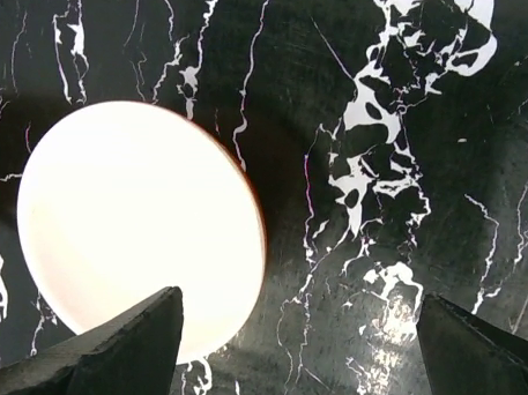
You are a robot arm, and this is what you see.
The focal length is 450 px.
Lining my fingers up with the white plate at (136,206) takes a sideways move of 81 millimetres left.
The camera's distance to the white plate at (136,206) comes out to 227 millimetres.
